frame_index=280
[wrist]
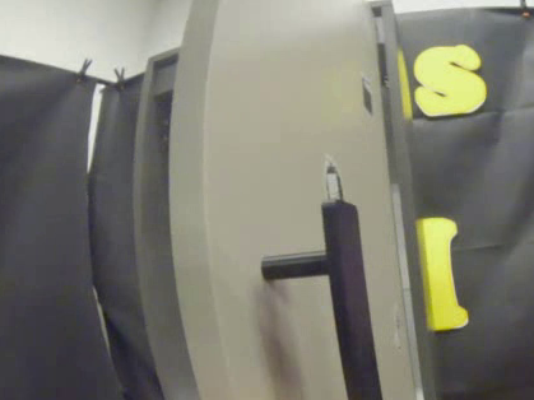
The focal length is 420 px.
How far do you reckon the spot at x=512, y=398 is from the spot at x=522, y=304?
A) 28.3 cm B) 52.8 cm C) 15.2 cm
A

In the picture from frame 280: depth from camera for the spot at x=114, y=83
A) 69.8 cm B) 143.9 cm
B

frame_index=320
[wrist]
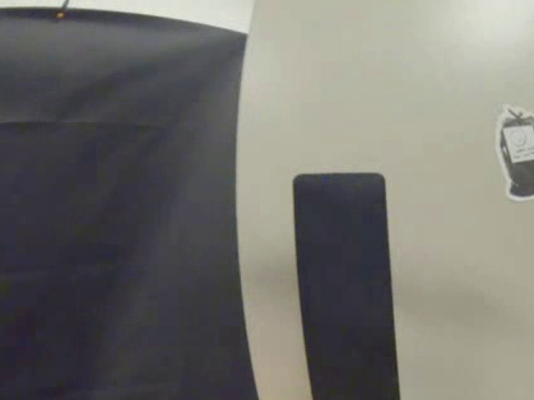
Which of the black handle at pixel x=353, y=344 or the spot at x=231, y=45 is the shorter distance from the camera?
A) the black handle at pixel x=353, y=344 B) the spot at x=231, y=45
A

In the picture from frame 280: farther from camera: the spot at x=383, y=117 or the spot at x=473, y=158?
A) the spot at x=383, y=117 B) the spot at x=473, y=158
B

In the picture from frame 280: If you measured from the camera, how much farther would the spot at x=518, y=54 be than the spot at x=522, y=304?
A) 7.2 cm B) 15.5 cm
B

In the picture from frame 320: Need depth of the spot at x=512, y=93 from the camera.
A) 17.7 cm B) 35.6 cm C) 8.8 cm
A

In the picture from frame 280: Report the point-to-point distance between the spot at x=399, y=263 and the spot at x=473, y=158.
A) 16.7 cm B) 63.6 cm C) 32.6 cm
B

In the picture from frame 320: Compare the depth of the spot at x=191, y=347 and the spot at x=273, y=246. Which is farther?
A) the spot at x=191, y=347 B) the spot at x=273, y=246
A

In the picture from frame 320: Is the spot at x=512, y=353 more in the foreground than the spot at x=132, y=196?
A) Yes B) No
A

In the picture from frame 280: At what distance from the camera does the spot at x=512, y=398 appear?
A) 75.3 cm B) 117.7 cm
A

